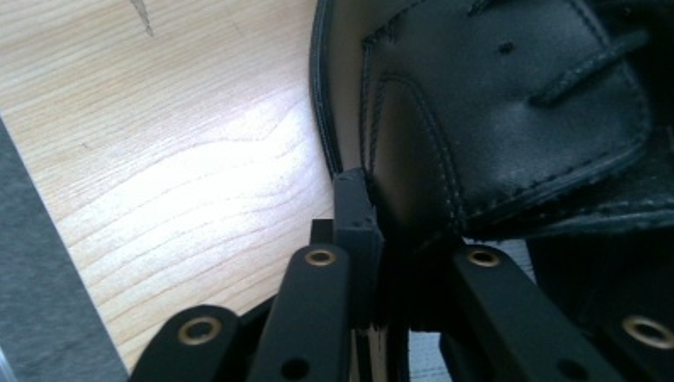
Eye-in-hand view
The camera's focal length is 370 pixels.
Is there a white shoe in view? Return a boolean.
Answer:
false
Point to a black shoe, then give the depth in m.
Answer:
(508, 109), 0.07m
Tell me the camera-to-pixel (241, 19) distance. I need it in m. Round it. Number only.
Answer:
0.17
